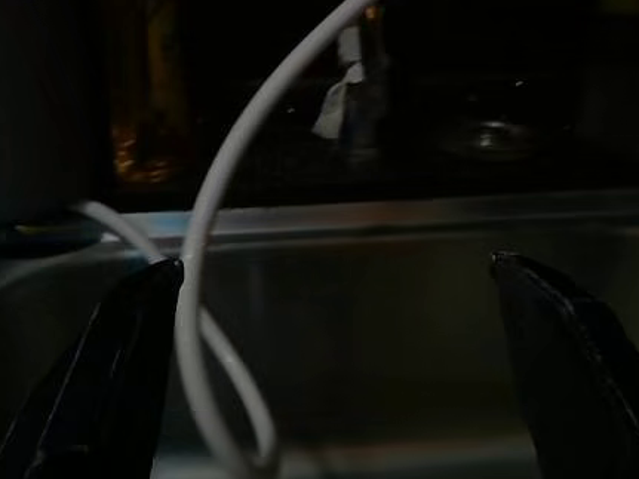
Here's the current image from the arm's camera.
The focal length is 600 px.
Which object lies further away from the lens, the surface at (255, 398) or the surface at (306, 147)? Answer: the surface at (306, 147)
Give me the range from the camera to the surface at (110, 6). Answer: 14.6 inches
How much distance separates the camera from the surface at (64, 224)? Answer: 15.6 inches
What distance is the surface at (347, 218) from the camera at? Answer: 16.4 inches
